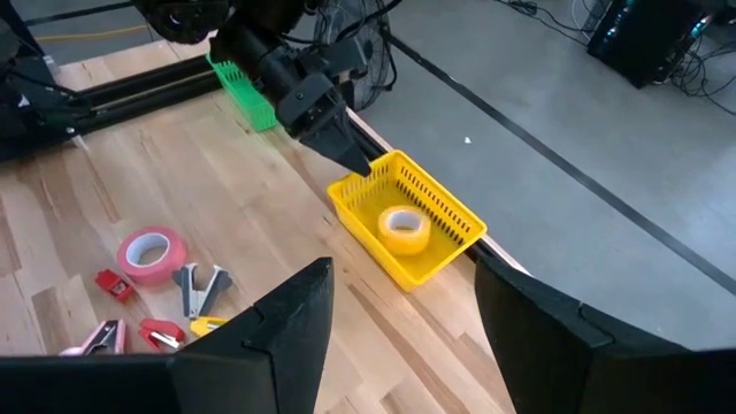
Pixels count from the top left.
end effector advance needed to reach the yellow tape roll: 0.32 meters
